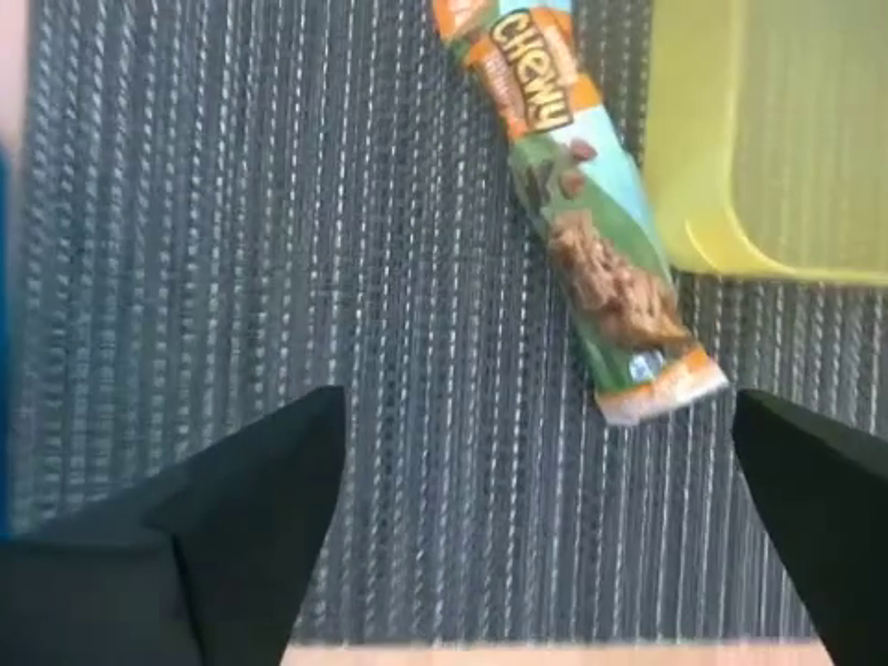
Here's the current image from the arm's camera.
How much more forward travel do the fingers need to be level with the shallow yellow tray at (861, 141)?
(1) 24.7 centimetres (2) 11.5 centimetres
2
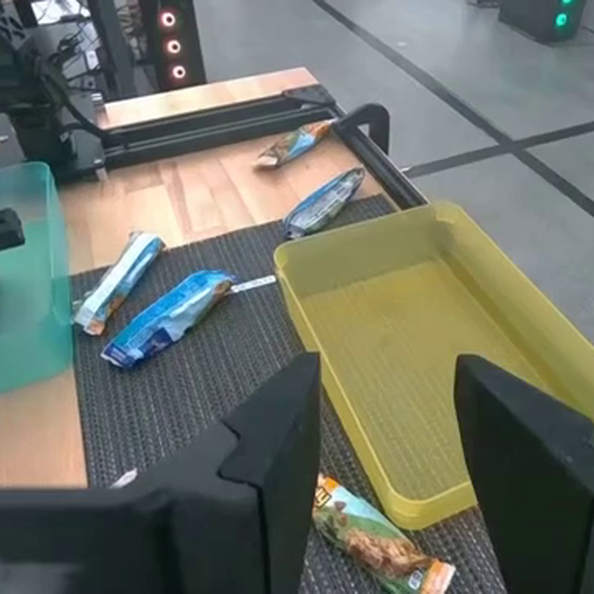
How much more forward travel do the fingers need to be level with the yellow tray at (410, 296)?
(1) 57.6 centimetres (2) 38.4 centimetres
2
